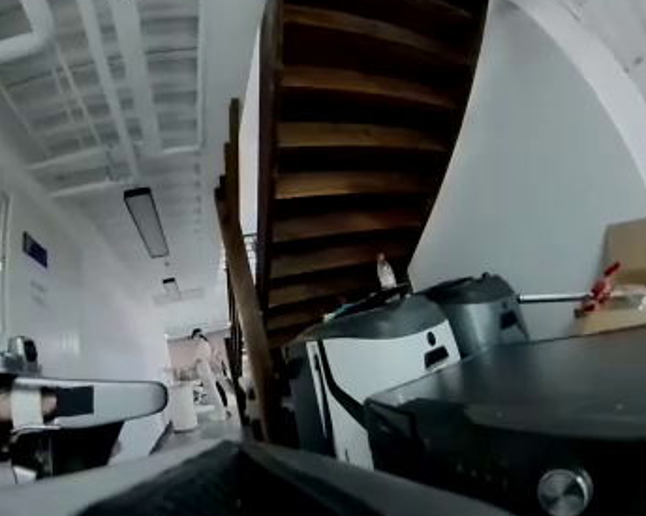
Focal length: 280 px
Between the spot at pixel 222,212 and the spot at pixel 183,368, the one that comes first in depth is the spot at pixel 222,212.
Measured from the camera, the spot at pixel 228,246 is 2.1 m away.
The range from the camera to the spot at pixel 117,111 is 1.1 m.
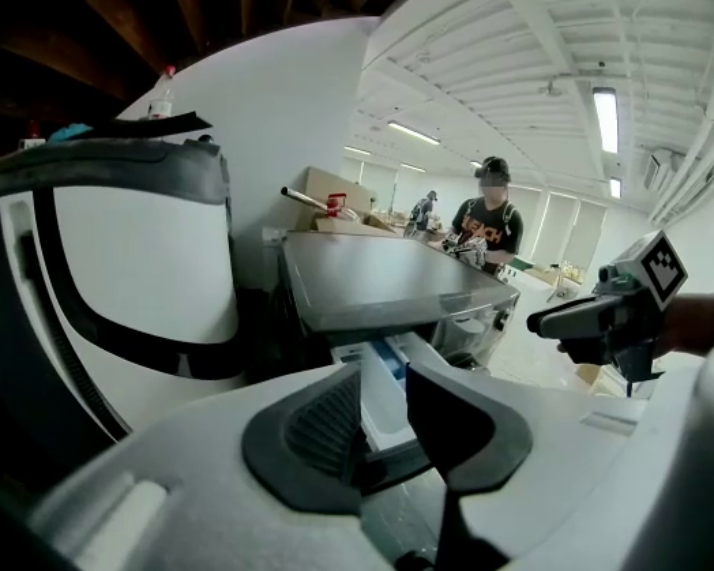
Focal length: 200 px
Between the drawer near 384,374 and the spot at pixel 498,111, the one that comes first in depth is the drawer near 384,374.
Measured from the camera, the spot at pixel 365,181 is 5.4 m away.
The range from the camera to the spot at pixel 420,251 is 0.7 m.
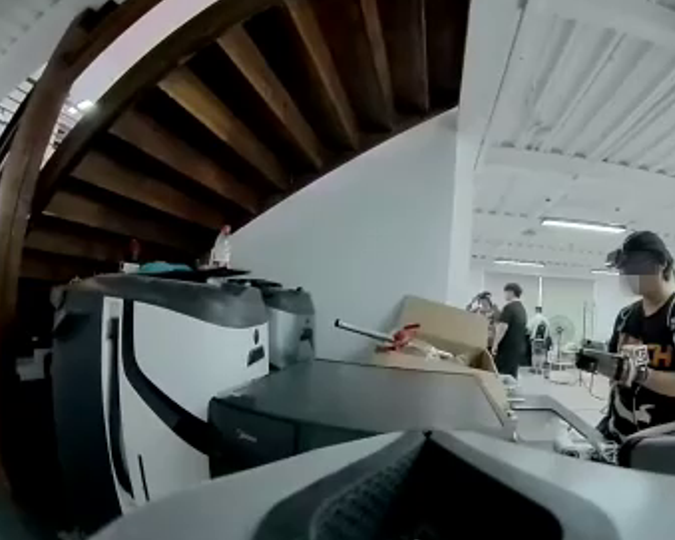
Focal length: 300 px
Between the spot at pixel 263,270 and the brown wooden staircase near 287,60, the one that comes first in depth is the brown wooden staircase near 287,60.
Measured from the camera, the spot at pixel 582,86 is 1.4 m away.
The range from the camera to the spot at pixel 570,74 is 1.4 m.
